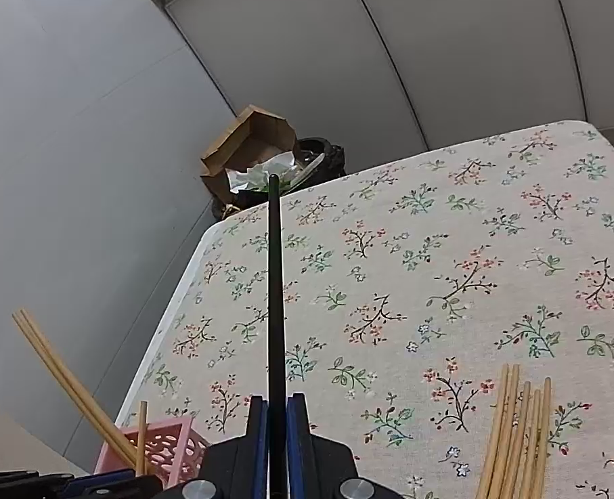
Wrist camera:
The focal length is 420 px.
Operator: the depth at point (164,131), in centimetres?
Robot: approximately 75.8 cm
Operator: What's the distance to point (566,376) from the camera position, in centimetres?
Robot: approximately 23.5 cm
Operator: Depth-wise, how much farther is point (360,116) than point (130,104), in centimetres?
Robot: approximately 22.9 cm
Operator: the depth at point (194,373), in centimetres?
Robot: approximately 40.0 cm
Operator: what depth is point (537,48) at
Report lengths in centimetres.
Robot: approximately 70.9 cm
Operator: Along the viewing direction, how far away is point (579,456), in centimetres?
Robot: approximately 19.0 cm
